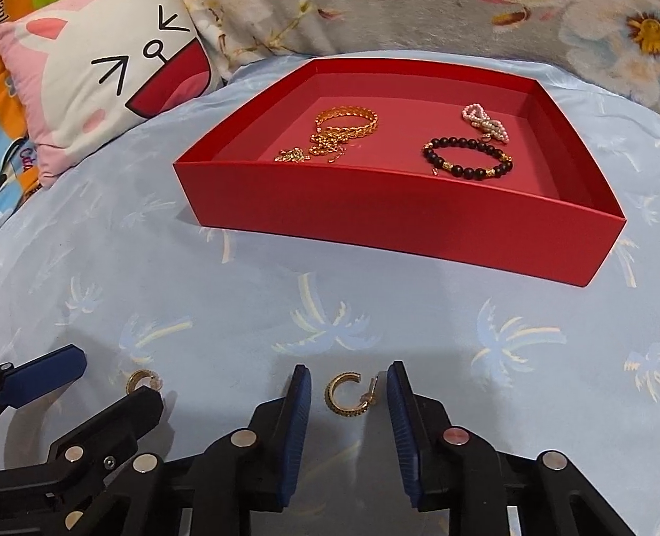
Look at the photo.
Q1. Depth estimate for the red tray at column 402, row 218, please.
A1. about 15.4 cm

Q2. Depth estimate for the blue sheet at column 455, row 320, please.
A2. about 13.9 cm

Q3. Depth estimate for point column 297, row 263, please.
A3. about 17.4 cm

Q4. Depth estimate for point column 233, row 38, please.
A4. about 48.4 cm

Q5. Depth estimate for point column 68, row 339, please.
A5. about 15.4 cm

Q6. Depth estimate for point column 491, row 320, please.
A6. about 13.6 cm

